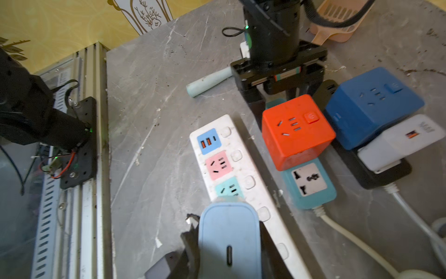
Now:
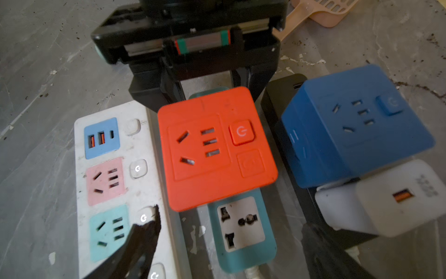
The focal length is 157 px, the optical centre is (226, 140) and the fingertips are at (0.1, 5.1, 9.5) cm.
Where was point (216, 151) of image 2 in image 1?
[299, 127]
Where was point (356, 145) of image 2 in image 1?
[377, 111]
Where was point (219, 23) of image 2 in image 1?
[295, 64]
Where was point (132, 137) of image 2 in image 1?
[228, 138]
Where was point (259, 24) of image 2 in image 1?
[314, 62]
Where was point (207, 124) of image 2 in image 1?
[291, 115]
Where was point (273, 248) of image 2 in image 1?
[333, 192]
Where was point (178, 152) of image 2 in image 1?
[279, 130]
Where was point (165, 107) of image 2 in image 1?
[266, 110]
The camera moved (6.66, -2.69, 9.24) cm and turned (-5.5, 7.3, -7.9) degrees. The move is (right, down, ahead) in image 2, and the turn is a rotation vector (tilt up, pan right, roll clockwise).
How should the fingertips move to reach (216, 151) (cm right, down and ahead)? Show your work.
Match in image 1: (299, 127)
Lens distortion: small
Without the rotation = (299, 127) rotated by (5.5, -7.3, 7.9) degrees = (279, 121)
Parallax in x = 279 - 216 = 63 px
Pixels from centre = 279 - 226 = 53 px
Depth = (focal length * move right - pixels from centre * move ahead) / parallax = (157 * 6.66 - 53 * 9.24) / 63 = (1045.62 - 489.72) / 63 = 555.9 / 63 = 8.8 cm
Right of the camera = (x - centre x) * depth / focal length = (216 - 226) * 8.8 / 157 = -0.6 cm
Down from the camera = (y - centre y) * depth / focal length = (151 - 140) * 8.8 / 157 = 0.6 cm
From the fingertips = (right, down, depth) - fingertips = (-0.6, 0.6, 8.8) - (0.1, 5.1, 9.5) = (-0.7, -4.5, -0.7) cm
Between the fingers? no
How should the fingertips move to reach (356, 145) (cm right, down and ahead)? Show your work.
Match in image 1: (377, 111)
Lens distortion: small, but non-square pixels can throw off triangulation
Depth by eye ≈ 8.5 cm
Right of the camera = (x - centre x) * depth / focal length = (356 - 226) * 8.5 / 157 = 7.0 cm
Down from the camera = (y - centre y) * depth / focal length = (145 - 140) * 8.5 / 157 = 0.3 cm
From the fingertips = (right, down, depth) - fingertips = (7.0, 0.3, 8.5) - (0.1, 5.1, 9.5) = (6.9, -4.8, -1.0) cm
Between the fingers? no
